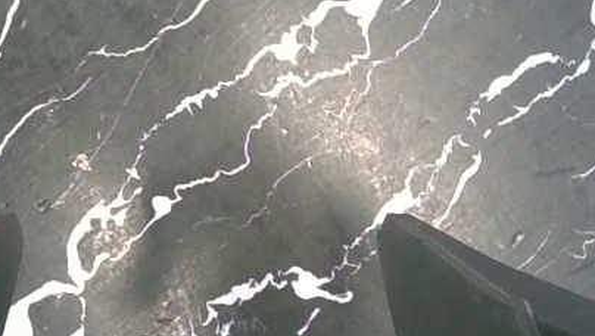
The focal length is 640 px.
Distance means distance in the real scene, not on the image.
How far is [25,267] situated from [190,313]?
61mm

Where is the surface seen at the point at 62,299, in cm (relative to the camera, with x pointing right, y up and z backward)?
(-8.3, -4.7, -21.7)

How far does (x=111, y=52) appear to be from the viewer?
0.217 meters

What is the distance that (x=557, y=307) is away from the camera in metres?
0.090

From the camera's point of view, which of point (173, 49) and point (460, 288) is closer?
point (460, 288)

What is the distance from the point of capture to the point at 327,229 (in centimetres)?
22.0

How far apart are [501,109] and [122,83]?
12.8 centimetres

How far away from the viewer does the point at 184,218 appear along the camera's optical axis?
0.717ft

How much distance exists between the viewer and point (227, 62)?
0.716ft

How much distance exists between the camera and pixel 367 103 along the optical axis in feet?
0.723

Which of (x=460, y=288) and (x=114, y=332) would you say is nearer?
(x=460, y=288)

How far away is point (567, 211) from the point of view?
8.79 inches

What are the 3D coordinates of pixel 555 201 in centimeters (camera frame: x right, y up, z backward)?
(8.3, -1.1, -22.3)

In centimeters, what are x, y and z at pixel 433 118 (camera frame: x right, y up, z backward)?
(4.4, 1.7, -22.1)

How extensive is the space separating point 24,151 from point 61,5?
0.054 meters

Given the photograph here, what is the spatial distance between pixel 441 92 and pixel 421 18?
2.6 centimetres

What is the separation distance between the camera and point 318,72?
0.720 ft

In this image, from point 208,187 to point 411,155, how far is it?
69 mm

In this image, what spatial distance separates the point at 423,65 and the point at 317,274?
0.259 ft

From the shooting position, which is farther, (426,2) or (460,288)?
(426,2)

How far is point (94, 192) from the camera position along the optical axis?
0.712ft
